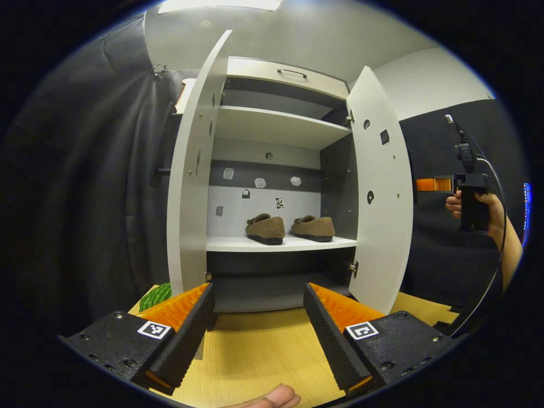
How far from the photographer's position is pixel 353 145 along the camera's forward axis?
566 mm

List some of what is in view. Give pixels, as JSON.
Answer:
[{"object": "light wooden table", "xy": [249, 351]}]

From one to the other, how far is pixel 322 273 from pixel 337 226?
24.3 cm

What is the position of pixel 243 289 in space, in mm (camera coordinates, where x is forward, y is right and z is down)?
(560, -93, 336)

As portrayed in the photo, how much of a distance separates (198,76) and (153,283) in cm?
93.8

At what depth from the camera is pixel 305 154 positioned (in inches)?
30.96

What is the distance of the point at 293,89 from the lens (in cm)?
55.3

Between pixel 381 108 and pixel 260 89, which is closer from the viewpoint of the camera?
pixel 381 108

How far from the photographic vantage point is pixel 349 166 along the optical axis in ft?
1.955

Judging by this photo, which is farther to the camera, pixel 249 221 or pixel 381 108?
pixel 249 221

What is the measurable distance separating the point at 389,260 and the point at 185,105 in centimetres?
110.2

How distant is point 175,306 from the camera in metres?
0.091

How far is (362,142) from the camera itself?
512mm

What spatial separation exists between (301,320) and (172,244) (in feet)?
1.781

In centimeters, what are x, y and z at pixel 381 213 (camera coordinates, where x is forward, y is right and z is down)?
(43.7, 30.5, 2.7)

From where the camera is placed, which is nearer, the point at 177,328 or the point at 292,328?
the point at 177,328

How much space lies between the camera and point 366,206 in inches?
19.86

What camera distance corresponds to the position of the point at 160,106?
0.682m
